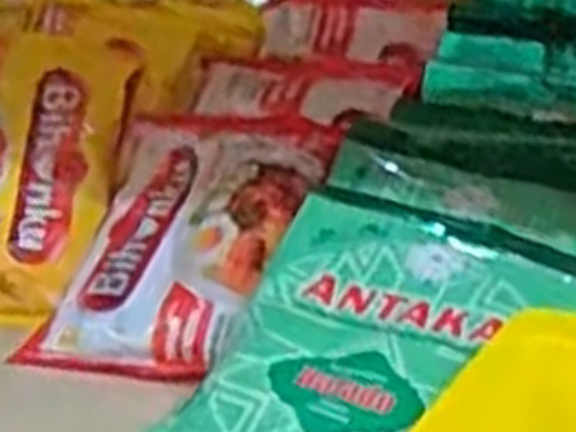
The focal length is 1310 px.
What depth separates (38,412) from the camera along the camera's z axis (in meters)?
0.483

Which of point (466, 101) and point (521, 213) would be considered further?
point (466, 101)

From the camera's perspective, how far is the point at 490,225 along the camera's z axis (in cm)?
45.9

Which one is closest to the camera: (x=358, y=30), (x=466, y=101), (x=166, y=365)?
(x=166, y=365)

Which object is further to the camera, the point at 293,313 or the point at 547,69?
the point at 547,69

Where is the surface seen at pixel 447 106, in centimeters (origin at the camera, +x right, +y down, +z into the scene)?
(6.8, -4.7, 55.4)

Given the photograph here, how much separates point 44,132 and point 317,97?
0.396 feet

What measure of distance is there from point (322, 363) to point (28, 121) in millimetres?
227

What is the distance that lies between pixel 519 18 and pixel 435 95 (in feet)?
0.198

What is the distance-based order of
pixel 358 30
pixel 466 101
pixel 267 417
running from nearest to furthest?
pixel 267 417 → pixel 466 101 → pixel 358 30

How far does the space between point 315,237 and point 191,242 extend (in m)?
0.079

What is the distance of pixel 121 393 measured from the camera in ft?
1.594

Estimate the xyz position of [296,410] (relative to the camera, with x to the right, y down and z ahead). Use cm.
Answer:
(0.3, 5.8, 39.6)

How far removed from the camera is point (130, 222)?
1.800 feet

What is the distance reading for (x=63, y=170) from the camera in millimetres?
573

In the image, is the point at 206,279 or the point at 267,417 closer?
the point at 267,417

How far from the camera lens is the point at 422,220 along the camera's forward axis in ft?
1.509

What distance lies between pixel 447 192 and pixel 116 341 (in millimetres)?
137

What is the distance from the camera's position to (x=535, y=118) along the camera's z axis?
1.786 ft

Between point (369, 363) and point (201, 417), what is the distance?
5.4cm

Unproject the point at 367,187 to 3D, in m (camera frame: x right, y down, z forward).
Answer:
(0.029, -0.010, 0.481)

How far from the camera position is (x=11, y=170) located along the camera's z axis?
1.876ft

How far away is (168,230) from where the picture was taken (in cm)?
53.4
